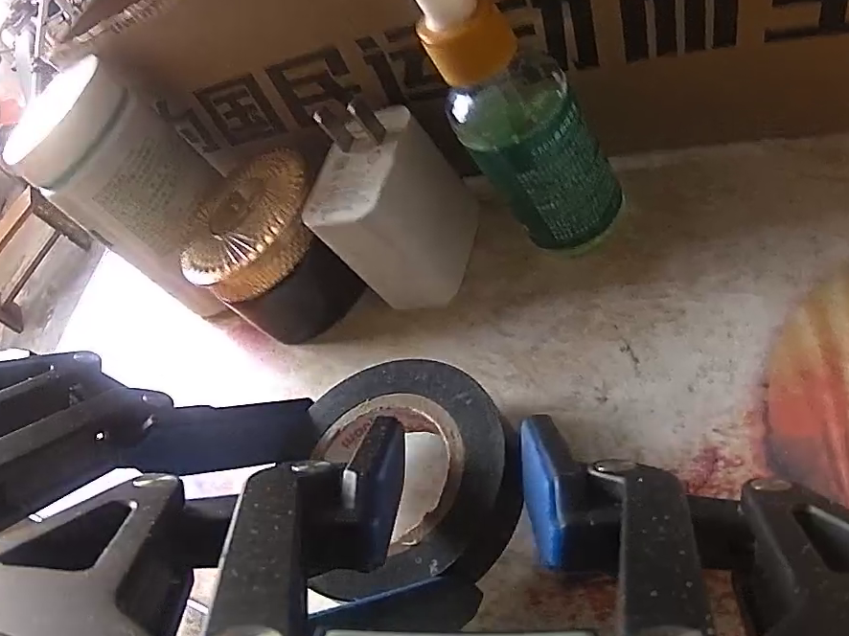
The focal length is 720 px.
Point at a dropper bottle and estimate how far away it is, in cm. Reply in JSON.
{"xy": [514, 111], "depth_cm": 17.9}
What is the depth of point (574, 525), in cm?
9.3
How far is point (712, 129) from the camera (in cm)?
20.8
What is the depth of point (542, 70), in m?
0.182
